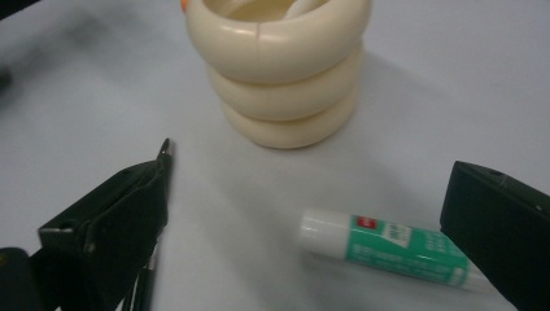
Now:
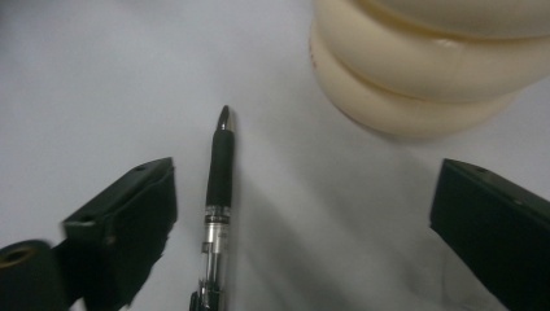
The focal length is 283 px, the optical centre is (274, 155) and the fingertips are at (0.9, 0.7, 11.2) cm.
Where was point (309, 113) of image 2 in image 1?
[224, 140]
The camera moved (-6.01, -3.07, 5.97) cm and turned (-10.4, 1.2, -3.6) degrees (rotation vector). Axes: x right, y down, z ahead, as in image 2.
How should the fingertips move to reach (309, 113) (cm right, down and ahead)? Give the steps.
In image 1: (224, 140)
Lens distortion: small
Corrected for the turn = (224, 140) rotated by (10.4, -1.2, 3.6) degrees = (219, 84)
Parallax in x = 219 - 309 = -90 px
Pixels from centre = 219 - 274 = -55 px
Depth = (focal length * move right - pixels from centre * move ahead) / parallax = (283 * (-6.01) - (-55) * 5.97) / (-90) = (-1700.83 - (-328.35)) / (-90) = -1372.48 / (-90) = 15.2 cm
Right of the camera = (x - centre x) * depth / focal length = (309 - 274) * 15.2 / 283 = 1.9 cm
Down from the camera = (y - centre y) * depth / focal length = (113 - 155) * 15.2 / 283 = -2.3 cm
From the fingertips = (right, down, depth) - fingertips = (1.9, -2.3, 15.2) - (0.9, 0.7, 11.2) = (1.0, -3.0, 4.0) cm
Between the fingers? no
